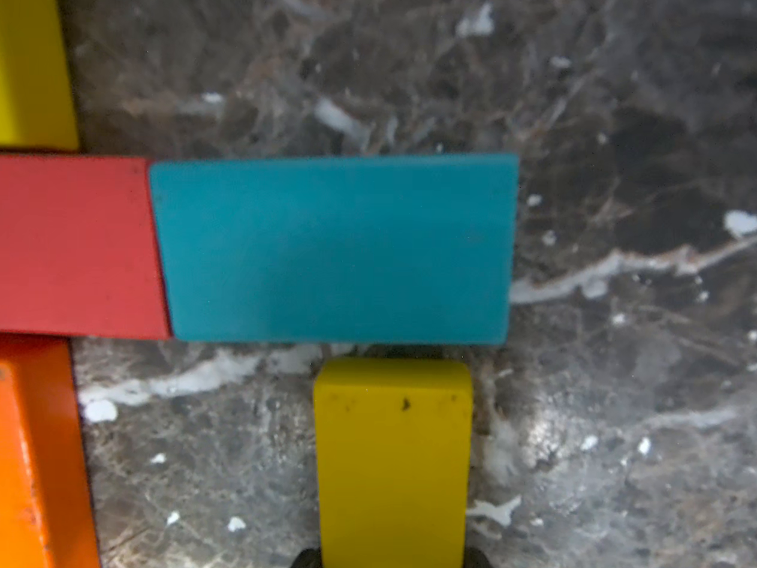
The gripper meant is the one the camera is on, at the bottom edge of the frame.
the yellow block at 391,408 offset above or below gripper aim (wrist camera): 42 mm up
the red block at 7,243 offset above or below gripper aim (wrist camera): 69 mm up
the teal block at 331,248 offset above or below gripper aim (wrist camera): 69 mm up
